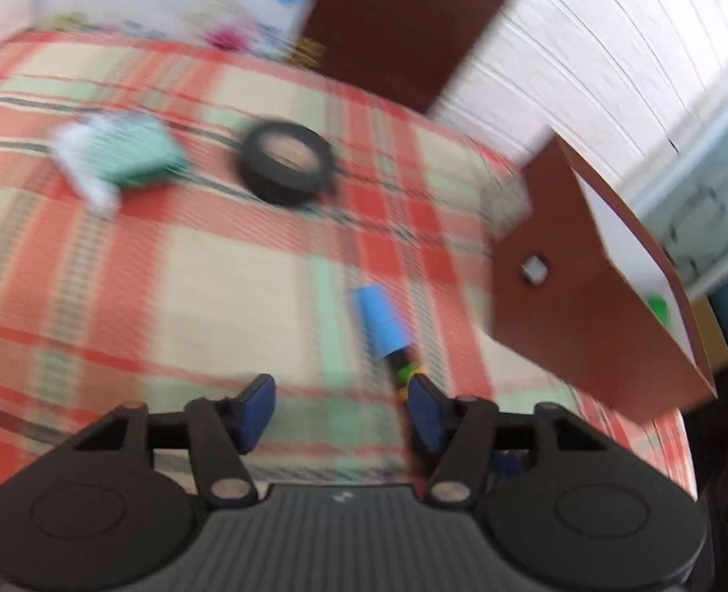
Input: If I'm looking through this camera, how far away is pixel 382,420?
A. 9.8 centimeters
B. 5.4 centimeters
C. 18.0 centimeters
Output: C.
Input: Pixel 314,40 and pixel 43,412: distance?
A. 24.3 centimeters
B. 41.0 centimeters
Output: B.
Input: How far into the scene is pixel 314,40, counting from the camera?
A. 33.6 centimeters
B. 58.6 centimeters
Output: A.
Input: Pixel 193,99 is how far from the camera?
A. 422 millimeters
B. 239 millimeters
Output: B.
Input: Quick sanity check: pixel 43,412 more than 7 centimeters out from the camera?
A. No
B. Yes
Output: B.
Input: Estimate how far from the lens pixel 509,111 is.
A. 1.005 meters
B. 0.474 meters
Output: B.
